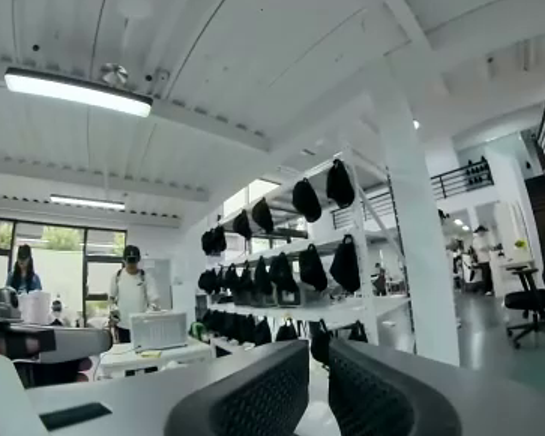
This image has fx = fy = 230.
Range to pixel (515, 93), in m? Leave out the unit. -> 3.344
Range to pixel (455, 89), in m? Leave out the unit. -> 4.413
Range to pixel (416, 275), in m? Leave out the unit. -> 1.161
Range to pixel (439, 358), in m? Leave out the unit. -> 0.961
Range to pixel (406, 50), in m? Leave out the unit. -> 1.362
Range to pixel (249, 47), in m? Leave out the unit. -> 1.527
